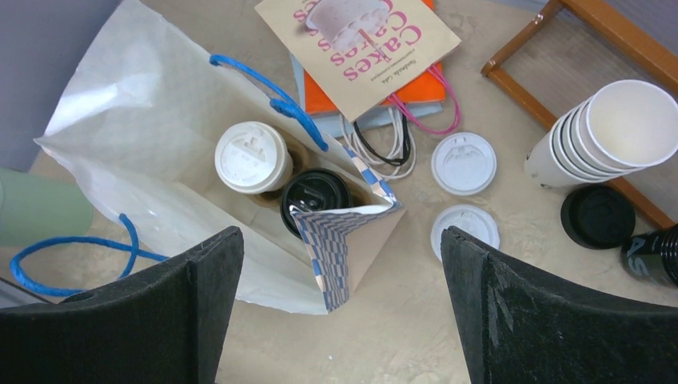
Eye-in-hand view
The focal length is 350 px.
Suppose the image were accidentally flipped horizontally. Would the white-lidded cup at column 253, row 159 then show up to the right or left of the black lid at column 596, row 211?
Right

If this photo were cropped to just its left half, would most of the bag at column 151, row 103 survive the crop?
Yes

Would pulling the black lid to the left bring it closer to the centre of the photo?
Yes

